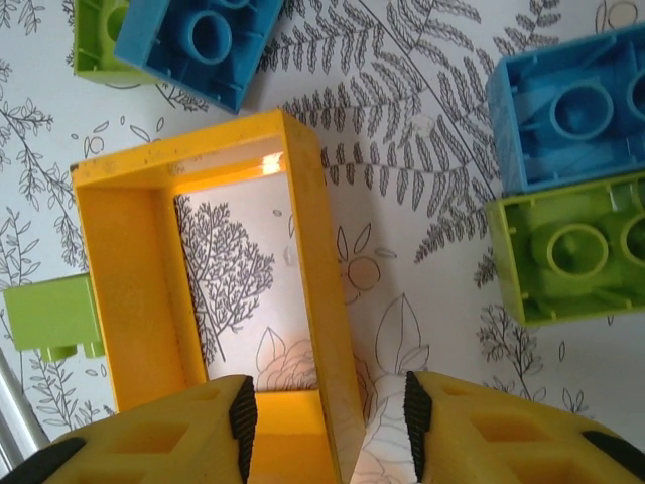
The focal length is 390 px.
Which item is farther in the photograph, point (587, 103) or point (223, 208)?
point (223, 208)

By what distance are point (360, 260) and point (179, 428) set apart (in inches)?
2.82

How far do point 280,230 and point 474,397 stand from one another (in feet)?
0.252

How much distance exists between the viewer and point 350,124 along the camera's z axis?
0.122 metres

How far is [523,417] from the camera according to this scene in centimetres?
6.9

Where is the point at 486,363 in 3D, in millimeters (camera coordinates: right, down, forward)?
(49, 37, 119)

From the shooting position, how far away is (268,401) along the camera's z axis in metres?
0.133

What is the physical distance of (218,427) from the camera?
6.6cm

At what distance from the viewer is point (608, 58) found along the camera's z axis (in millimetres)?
93

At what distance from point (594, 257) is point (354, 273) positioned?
0.064 m

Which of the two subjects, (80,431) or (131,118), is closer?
(80,431)

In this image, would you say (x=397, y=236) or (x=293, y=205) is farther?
(x=397, y=236)

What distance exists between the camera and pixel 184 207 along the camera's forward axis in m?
0.136

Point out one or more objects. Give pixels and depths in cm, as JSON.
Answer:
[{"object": "green brick", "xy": [50, 318], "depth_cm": 11.2}, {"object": "fern-printed worktop", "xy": [423, 334], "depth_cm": 12.2}]

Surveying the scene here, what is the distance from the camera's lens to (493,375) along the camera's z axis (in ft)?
0.389

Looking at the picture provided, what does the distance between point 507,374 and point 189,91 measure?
0.124m

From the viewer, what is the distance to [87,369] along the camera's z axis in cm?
14.9

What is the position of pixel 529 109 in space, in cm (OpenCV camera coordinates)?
(5.4, -3.5, 10.4)
